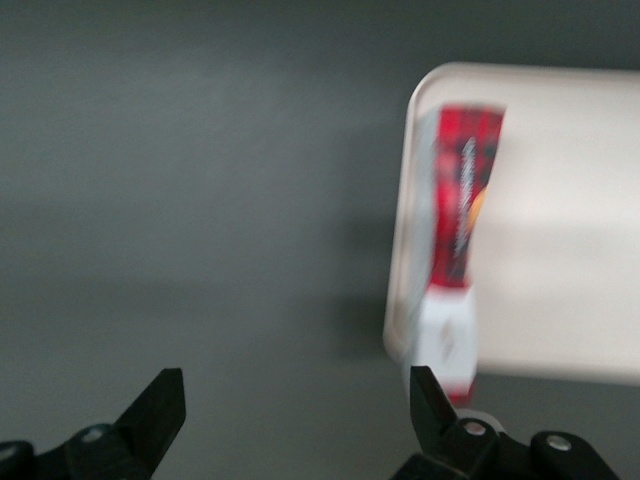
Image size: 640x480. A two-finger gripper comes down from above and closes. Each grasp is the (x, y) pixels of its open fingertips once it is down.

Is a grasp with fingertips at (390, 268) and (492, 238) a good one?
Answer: Yes

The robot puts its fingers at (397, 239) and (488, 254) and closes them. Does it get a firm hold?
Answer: Yes

